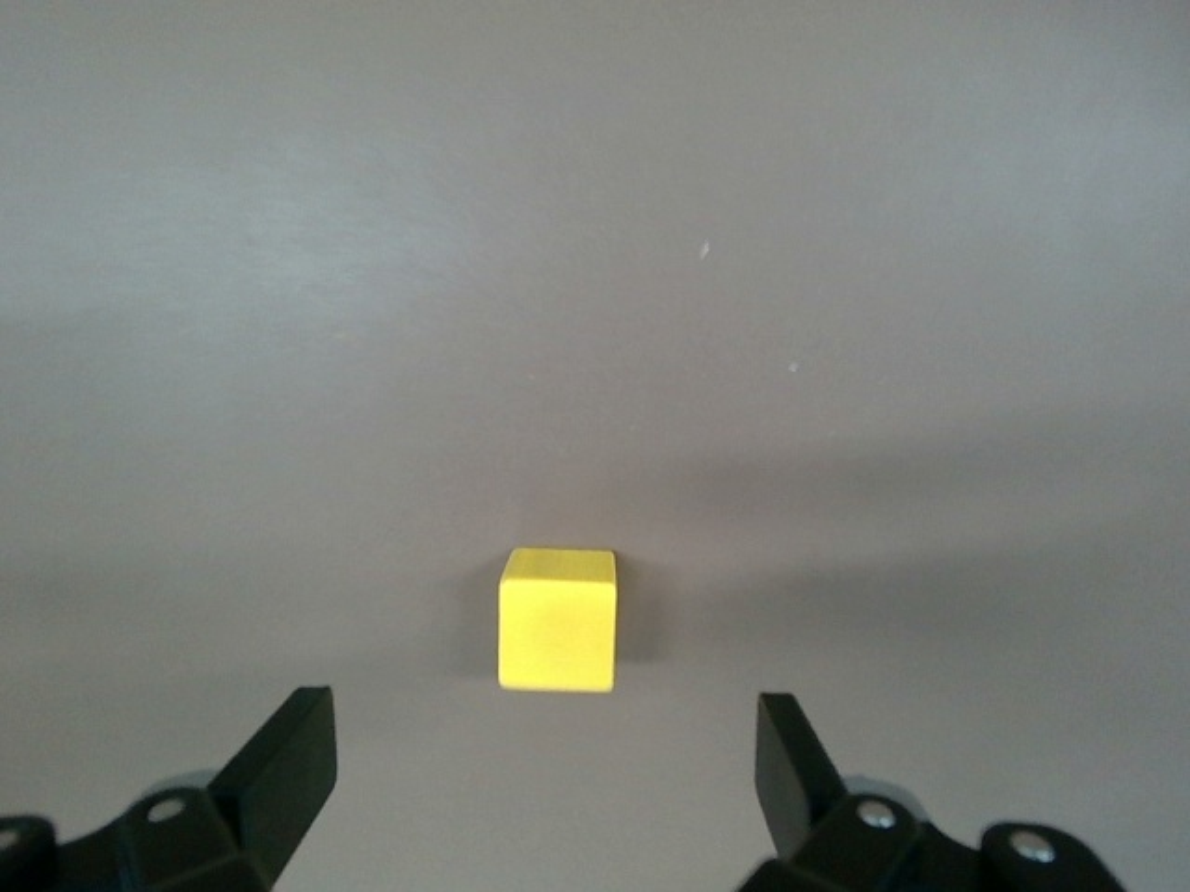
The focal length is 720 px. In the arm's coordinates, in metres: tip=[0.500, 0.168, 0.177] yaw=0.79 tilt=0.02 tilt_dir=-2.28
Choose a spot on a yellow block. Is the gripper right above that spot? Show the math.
Yellow block: at (555, 590)
Going straight down, the gripper lands at: (580, 529)
Error right in the image ≈ -0.009 m
Error up in the image ≈ -0.013 m
Image right, in the arm's axes = (cos(yaw), sin(yaw)) = (cos(0.79), sin(0.79)) = (0.704, 0.710)
Image up, in the arm's axes = (-sin(yaw), cos(yaw)) = (-0.710, 0.704)
Move = error right × image right + error up × image up = -0.009 × (0.704, 0.710) + (-0.013) × (-0.710, 0.704) = (0.003, -0.016) m
Target = tip + move = (0.500, 0.168) + (0.003, -0.016) = (0.503, 0.152) m
Distance to move = √(0.003² + (-0.016)²) = 0.016 m
Lined up (within 0.02 m)? 0.016 < 0.02, so yes
